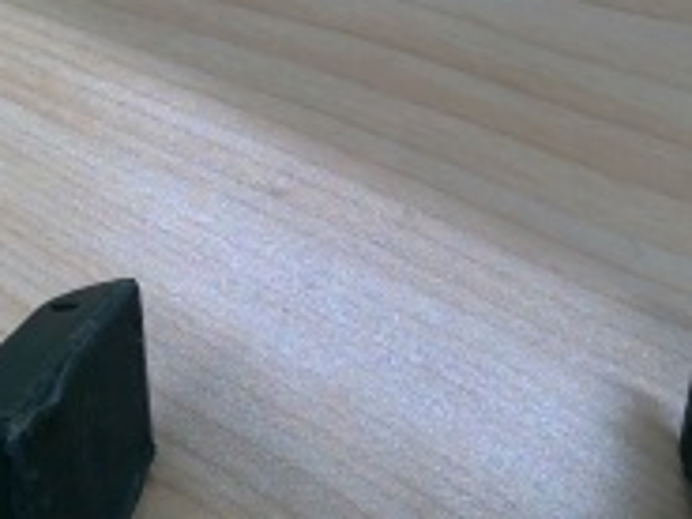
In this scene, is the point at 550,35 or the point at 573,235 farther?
the point at 550,35

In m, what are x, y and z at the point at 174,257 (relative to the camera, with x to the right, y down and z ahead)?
(-0.025, 0.000, 0.119)

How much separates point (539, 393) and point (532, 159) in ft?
0.128

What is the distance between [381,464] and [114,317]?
4.0 cm

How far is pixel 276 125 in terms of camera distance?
0.132 meters

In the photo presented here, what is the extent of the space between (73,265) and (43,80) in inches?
1.46

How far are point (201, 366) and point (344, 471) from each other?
2.4 cm

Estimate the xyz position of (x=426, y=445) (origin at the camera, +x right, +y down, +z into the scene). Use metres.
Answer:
(0.010, 0.024, 0.104)

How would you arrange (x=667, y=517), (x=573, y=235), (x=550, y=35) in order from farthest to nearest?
(x=550, y=35)
(x=573, y=235)
(x=667, y=517)

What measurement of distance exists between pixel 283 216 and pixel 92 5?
0.057 meters

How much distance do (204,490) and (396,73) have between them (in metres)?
0.075

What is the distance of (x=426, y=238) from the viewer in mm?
121

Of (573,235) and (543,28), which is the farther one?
(543,28)

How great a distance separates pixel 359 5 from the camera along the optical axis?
146 millimetres

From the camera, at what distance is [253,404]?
0.352 feet

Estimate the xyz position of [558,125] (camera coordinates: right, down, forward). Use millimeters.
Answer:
(34, -21, 132)

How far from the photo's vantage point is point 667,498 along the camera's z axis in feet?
0.330

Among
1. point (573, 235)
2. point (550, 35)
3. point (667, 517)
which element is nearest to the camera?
point (667, 517)

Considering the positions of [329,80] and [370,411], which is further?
[329,80]

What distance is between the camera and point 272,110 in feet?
0.439

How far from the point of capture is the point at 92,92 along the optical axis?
13.6cm

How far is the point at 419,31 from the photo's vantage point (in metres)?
0.143

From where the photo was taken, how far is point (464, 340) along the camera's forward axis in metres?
0.112
